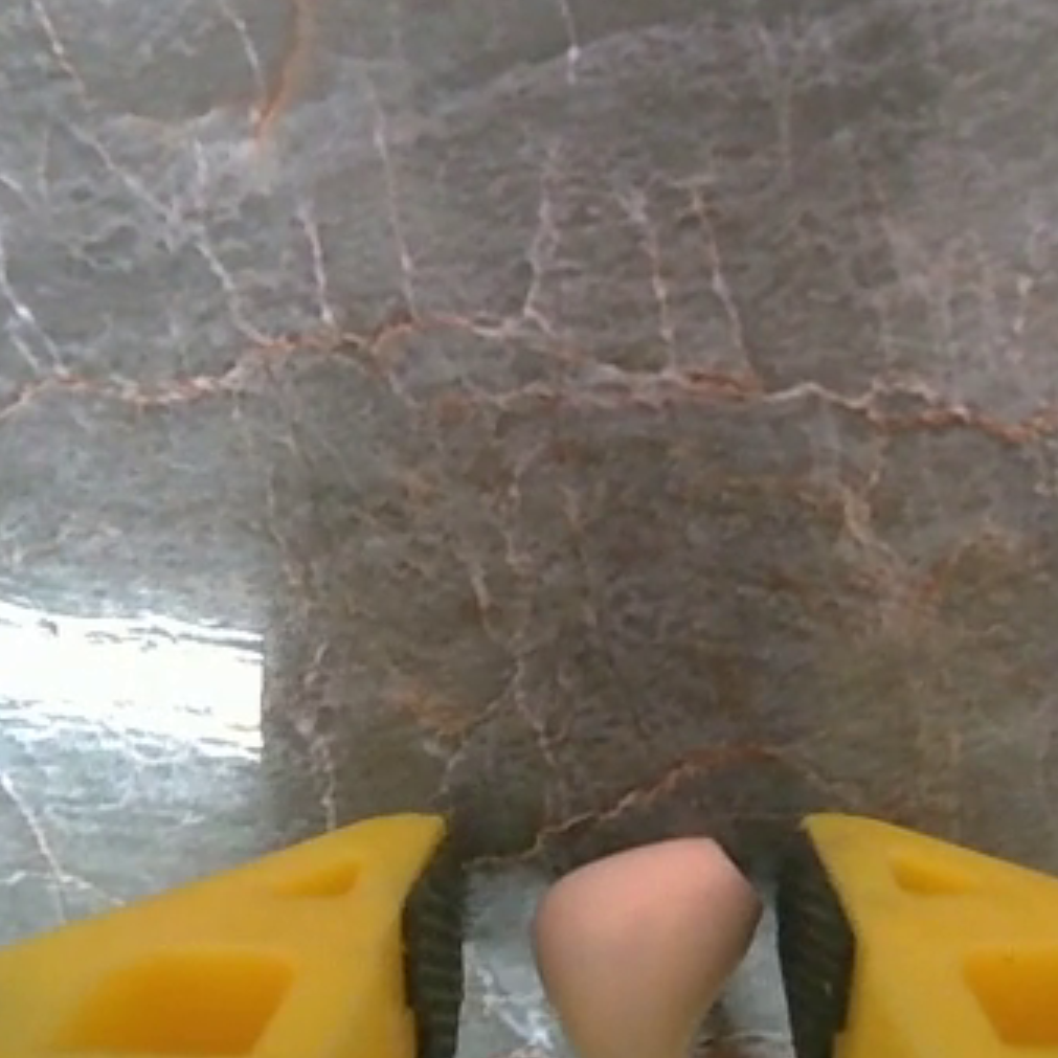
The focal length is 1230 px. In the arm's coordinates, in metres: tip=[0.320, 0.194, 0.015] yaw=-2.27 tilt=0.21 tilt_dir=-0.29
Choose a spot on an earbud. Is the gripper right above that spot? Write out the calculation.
Earbud: at (638, 937)
Where the gripper would land: (629, 868)
Offset right in the picture ≈ 0.001 m
Offset up in the picture ≈ 0.000 m
Picture right, in the arm's axes = (cos(yaw), sin(yaw)) = (cos(-2.27), sin(-2.27)) = (-0.644, -0.765)
Picture up, in the arm's axes = (-sin(yaw), cos(yaw)) = (0.765, -0.644)
Move = offset right · picture right + offset up · picture up = 0.001 · (-0.644, -0.765) + 0.000 · (0.765, -0.644) = (-0.001, -0.001) m
New position = tip + move = (0.320, 0.194) + (-0.001, -0.001) = (0.319, 0.193) m
Length of the move = √((-0.001)² + (-0.001)²) = 0.001 m
Lined up (within 0.02 m)? 0.001 < 0.02, so yes
